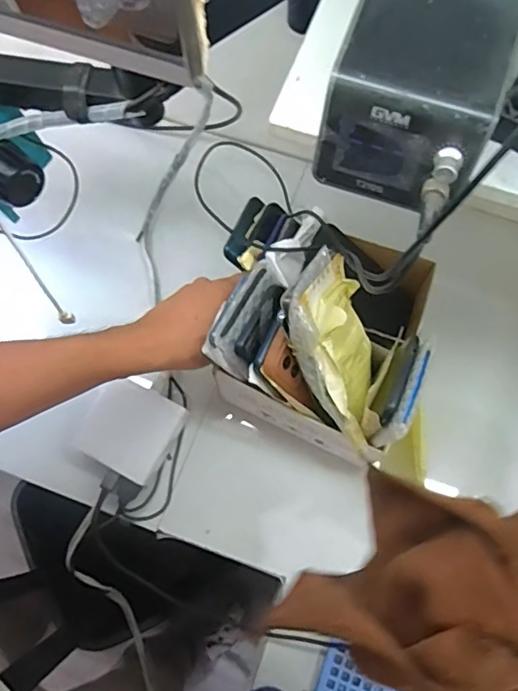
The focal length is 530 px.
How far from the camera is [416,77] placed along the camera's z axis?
0.275 m

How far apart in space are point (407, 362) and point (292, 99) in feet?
0.724

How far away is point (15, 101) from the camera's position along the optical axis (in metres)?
0.446

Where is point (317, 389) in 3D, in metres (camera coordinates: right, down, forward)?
(0.050, 0.037, 0.447)

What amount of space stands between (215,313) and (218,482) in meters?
0.194

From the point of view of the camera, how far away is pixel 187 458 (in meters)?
0.570

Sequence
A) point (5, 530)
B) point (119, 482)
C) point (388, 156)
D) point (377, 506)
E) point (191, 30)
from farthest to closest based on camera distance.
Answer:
1. point (5, 530)
2. point (119, 482)
3. point (377, 506)
4. point (388, 156)
5. point (191, 30)

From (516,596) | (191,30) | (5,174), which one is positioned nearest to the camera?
(191,30)

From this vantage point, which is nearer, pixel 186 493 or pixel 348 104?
pixel 348 104

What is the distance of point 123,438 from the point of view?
54.2cm

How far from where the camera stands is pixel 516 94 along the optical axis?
33.6 centimetres

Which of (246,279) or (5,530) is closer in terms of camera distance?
(246,279)

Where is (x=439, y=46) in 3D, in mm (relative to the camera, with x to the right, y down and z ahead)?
(97, -160, 278)

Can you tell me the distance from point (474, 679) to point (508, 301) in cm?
45.5

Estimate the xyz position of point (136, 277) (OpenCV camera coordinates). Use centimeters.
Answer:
(-17.9, -9.9, 78.0)

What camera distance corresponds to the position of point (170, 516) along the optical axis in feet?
1.809

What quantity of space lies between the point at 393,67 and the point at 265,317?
229 mm

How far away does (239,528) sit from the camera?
54.9cm

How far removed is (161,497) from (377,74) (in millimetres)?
442

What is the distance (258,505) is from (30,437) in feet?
0.818

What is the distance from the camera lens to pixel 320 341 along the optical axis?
442 millimetres

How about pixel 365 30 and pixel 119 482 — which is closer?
pixel 365 30

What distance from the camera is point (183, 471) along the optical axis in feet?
1.857
